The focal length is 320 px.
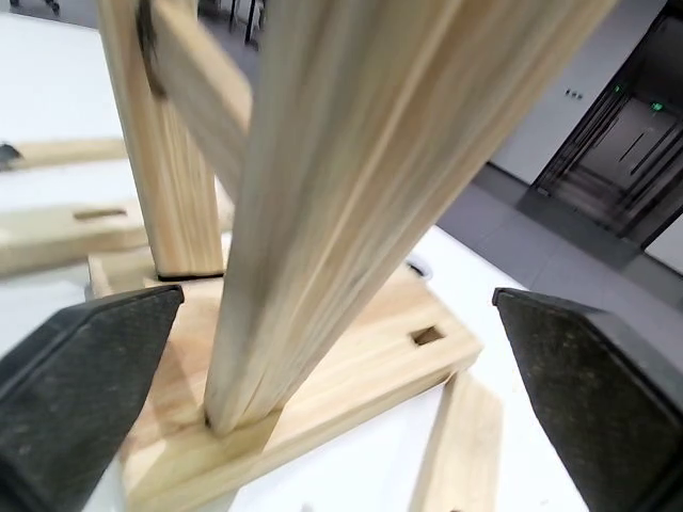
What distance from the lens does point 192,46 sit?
103mm

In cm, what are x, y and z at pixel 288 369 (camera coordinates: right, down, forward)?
(-1.8, 3.3, 11.1)

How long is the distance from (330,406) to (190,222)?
0.120 m

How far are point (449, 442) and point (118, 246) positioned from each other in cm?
24.0

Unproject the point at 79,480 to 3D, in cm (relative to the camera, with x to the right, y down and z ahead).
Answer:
(-5.2, 4.1, 6.4)

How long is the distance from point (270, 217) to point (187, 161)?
4.31 inches

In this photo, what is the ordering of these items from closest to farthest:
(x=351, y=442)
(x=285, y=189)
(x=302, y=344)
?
(x=285, y=189), (x=302, y=344), (x=351, y=442)

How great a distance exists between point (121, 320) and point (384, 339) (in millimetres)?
163

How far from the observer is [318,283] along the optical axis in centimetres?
7.4

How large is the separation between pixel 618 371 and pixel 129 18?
17.4cm

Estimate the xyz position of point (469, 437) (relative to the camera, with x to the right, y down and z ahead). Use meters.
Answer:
(0.079, 0.100, 0.198)

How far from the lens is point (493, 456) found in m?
0.194

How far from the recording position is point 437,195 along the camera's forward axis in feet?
0.213

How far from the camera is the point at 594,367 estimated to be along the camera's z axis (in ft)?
0.218

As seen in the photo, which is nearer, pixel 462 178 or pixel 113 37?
pixel 462 178

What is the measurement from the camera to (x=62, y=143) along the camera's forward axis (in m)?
0.283

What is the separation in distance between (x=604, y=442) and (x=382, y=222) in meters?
0.062

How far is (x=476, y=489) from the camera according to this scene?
174 mm

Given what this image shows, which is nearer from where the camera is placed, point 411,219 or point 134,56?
point 411,219

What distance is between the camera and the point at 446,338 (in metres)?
0.236

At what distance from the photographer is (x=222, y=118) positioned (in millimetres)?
95

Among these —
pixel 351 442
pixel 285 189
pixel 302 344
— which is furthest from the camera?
pixel 351 442

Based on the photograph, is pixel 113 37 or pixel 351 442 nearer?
pixel 113 37
